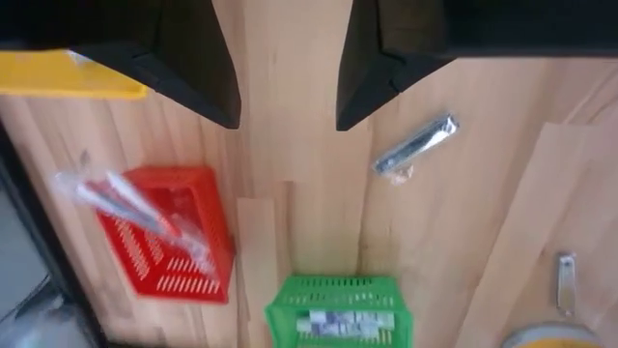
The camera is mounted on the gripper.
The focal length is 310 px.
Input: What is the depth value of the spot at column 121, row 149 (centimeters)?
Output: 32.7
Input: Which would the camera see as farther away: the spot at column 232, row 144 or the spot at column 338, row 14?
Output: spot at column 232, row 144
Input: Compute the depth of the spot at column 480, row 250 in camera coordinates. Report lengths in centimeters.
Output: 32.5
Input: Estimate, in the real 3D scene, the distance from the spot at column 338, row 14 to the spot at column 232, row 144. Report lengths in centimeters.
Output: 15.1
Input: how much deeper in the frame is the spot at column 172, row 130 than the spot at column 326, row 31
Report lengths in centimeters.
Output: 6.2
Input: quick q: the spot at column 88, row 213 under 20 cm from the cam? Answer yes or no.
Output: No.
